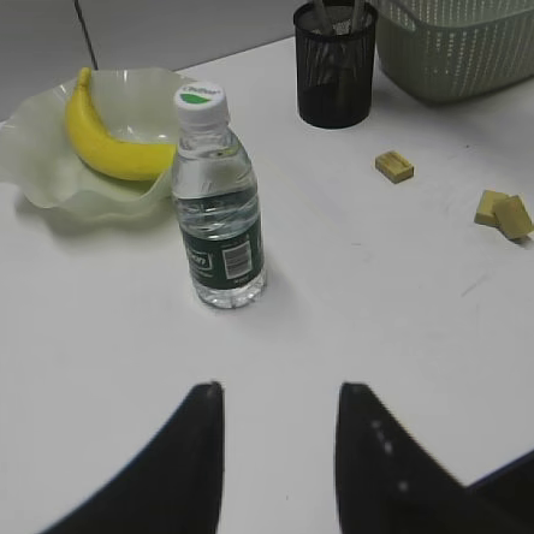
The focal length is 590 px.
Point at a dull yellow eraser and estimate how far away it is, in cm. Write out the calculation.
Location: (514, 221)
Edge pixels: (503, 200), (521, 236)
Size in pixels = √((521 - 503)² + (236 - 200)²) = 40 px
True size ≈ 3.2 cm
Depth = focal length × true size / size in pixels = 590 × 3.2 / 40 = 47.2 cm
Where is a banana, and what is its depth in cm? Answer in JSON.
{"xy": [129, 161], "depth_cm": 53.5}
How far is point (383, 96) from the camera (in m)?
0.64
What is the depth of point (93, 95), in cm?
60.1
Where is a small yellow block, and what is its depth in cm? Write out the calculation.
Location: (389, 162)
Edge pixels: (380, 155), (408, 177)
Size in pixels = √((408 - 380)² + (177 - 155)²) = 36 px
True size ≈ 3.5 cm
Depth = focal length × true size / size in pixels = 590 × 3.5 / 36 = 57.4 cm
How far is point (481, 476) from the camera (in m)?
0.35
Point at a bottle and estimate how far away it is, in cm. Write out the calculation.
Location: (212, 173)
Edge pixels: (175, 199), (256, 190)
Size in pixels = √((256 - 175)² + (199 - 190)²) = 81 px
True size ≈ 5.4 cm
Depth = focal length × true size / size in pixels = 590 × 5.4 / 81 = 39.3 cm
